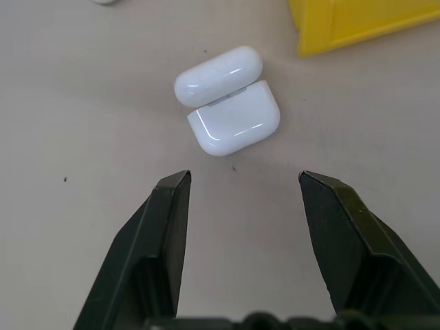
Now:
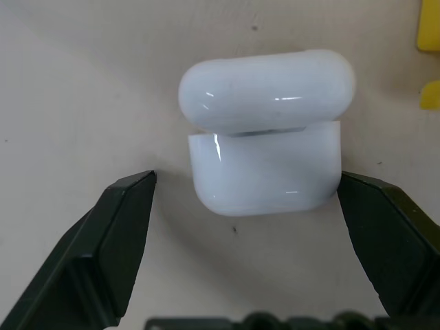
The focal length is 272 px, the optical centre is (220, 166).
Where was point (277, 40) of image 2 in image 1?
[217, 51]
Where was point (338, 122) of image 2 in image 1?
[264, 80]
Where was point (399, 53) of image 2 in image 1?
[287, 35]
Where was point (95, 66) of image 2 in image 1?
[120, 99]
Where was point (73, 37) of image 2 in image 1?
[104, 87]
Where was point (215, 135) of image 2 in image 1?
[201, 108]
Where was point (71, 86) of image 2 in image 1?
[109, 115]
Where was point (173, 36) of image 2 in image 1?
[159, 68]
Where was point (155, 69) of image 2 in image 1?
[155, 89]
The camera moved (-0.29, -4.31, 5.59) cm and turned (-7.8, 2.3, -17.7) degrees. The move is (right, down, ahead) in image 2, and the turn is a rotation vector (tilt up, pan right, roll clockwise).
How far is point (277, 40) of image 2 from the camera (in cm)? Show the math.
Same point in image 1: (217, 51)
Lens distortion: small
With the camera's turn undone = (217, 51) rotated by (7.8, -2.3, 17.7) degrees = (249, 8)
Shift in y = 8 - 40 = -32 px
Pixels from centre = 8 - 166 = -158 px
Depth = (focal length × move down - pixels from centre × move ahead) / shift = (272 × (-4.31) - (-158) × 5.59) / (-32) = (-1172.32 - (-883.22)) / (-32) = -289.1 / (-32) = 9.0 cm
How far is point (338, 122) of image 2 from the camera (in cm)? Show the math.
Same point in image 1: (264, 80)
Lens distortion: small
With the camera's turn undone = (264, 80) rotated by (7.8, -2.3, 17.7) degrees = (286, 56)
Shift in y = 56 - 122 = -66 px
Pixels from centre = 56 - 166 = -110 px
Depth = (focal length × move down - pixels from centre × move ahead) / shift = (272 × (-4.31) - (-110) × 5.59) / (-66) = (-1172.32 - (-614.9)) / (-66) = -557.42 / (-66) = 8.4 cm
